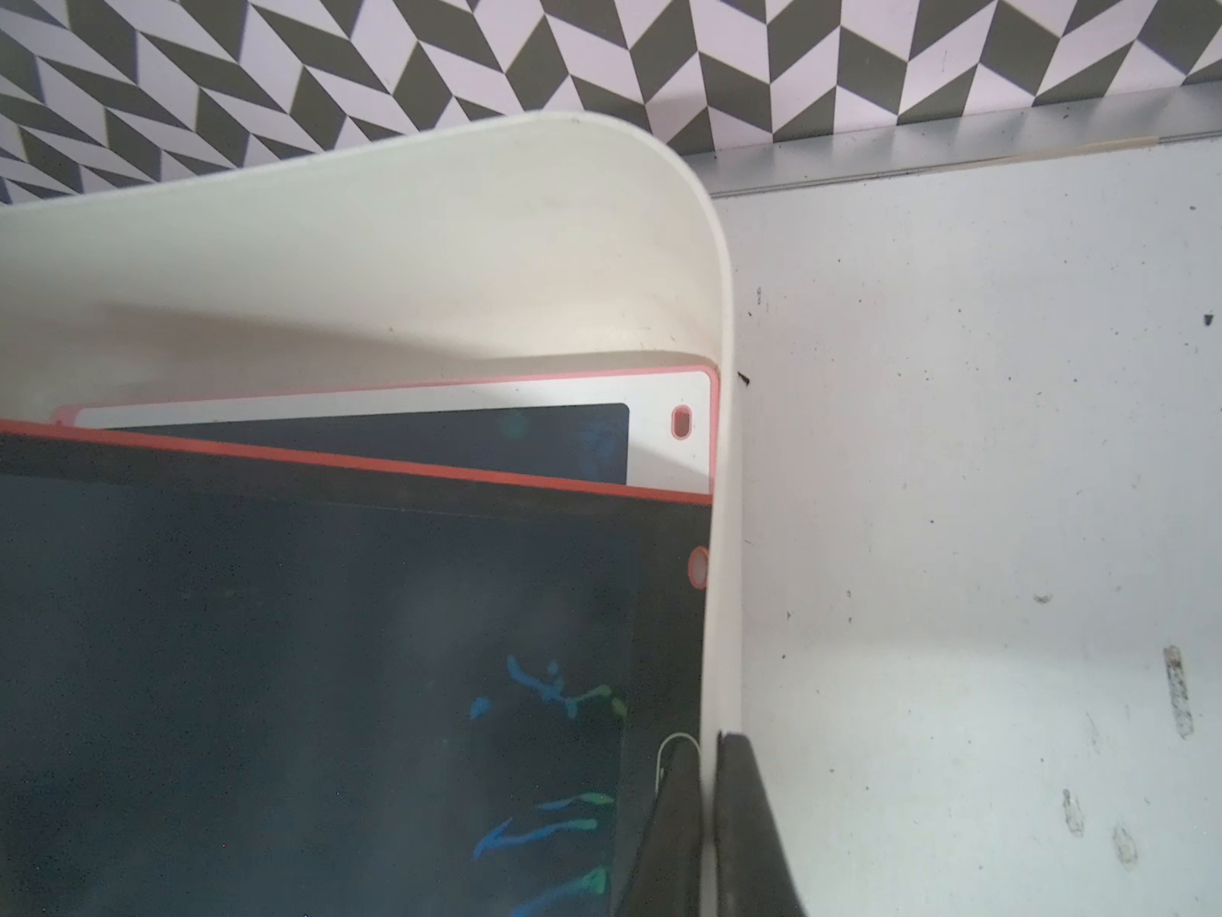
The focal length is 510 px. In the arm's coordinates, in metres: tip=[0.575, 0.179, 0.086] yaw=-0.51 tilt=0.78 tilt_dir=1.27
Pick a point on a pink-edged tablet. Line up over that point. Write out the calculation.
Pink-edged tablet: pixel (654, 396)
Going straight down, the gripper lands at: (712, 714)
Error right in the picture ≈ -0.014 m
Error up in the picture ≈ 0.091 m
Picture right, in the arm's axes = (cos(yaw), sin(yaw)) = (cos(-0.51), sin(-0.51)) = (0.873, -0.488)
Picture up, in the arm's axes = (-sin(yaw), cos(yaw)) = (0.488, 0.873)
Move = error right · picture right + error up · picture up = -0.014 · (0.873, -0.488) + 0.091 · (0.488, 0.873) = (0.032, 0.086) m
Target = tip + move = (0.575, 0.179) + (0.032, 0.086) = (0.607, 0.265) m
Distance to move = √(0.032² + 0.086²) = 0.092 m
Lined up to begin with (within 0.02 m)? 0.092 ≥ 0.02, so no
